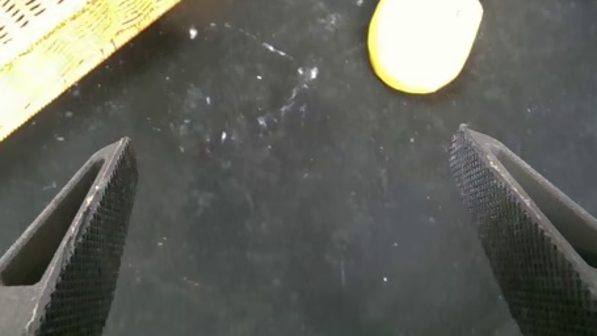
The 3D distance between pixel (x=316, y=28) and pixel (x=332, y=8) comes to 2.1 cm.
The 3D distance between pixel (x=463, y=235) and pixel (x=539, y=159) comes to 8.2 cm.
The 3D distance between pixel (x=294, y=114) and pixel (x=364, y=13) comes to 9.6 cm.
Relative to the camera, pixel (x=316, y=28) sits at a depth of 31.2 cm.
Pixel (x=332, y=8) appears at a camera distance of 31.7 cm.
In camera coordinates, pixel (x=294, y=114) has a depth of 29.7 cm.
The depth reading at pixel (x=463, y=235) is 29.8 cm.
